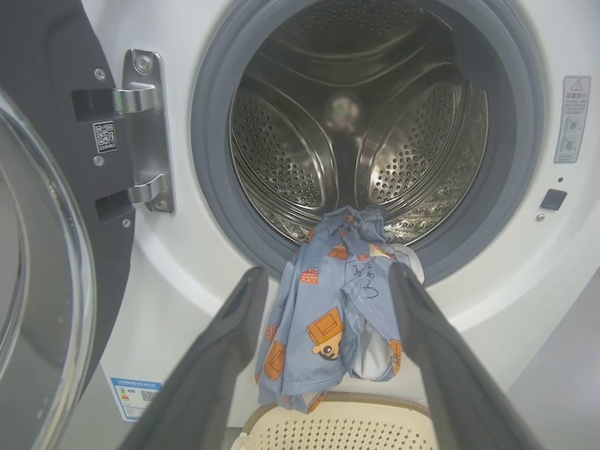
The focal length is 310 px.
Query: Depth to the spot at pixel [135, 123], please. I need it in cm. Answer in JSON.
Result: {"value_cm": 27.2}
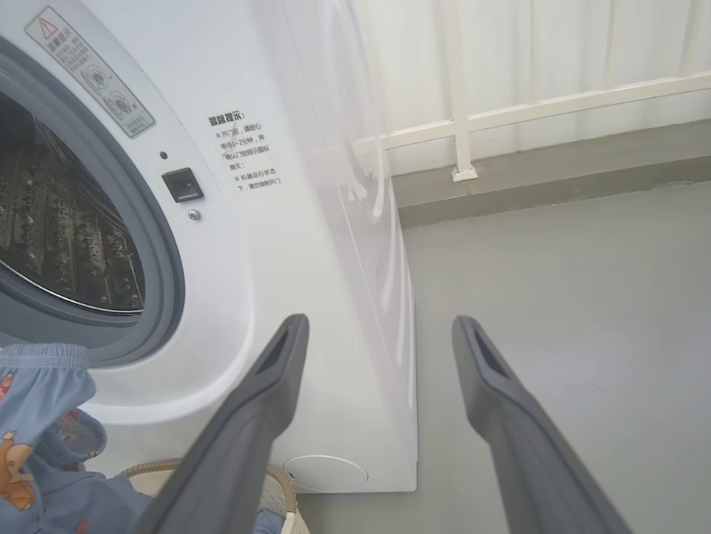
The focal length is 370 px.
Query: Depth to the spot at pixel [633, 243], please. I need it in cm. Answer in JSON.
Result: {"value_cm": 77.5}
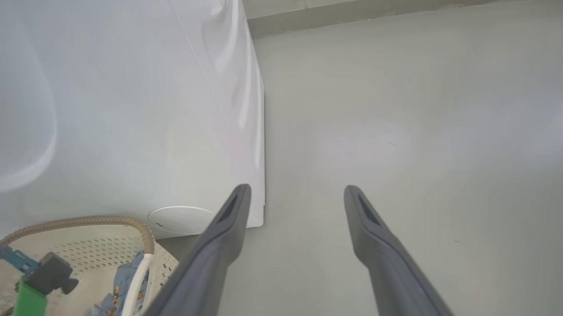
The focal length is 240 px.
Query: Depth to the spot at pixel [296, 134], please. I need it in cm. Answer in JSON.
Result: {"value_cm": 57.0}
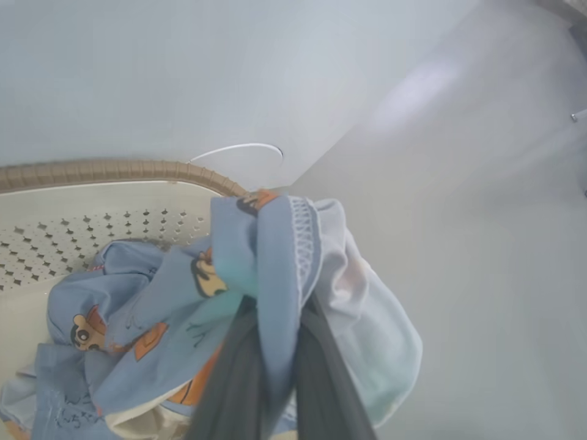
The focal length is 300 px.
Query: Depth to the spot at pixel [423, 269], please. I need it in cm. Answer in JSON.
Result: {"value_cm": 47.1}
